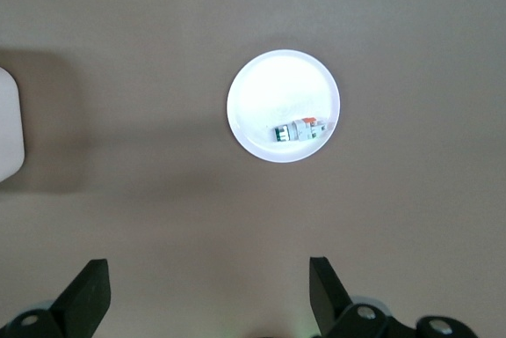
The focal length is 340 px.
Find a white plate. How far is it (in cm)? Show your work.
Location: (284, 86)
Edges: (232, 131), (334, 80)
Apparent size = √((334 - 232)² + (131 - 80)²) = 114 px
True size ≈ 18.5 cm
Depth = focal length · true size / apparent size = 340 · 18.5 / 114 = 55.2 cm
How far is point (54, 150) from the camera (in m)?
0.61
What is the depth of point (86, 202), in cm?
62.5
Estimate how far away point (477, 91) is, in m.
0.56
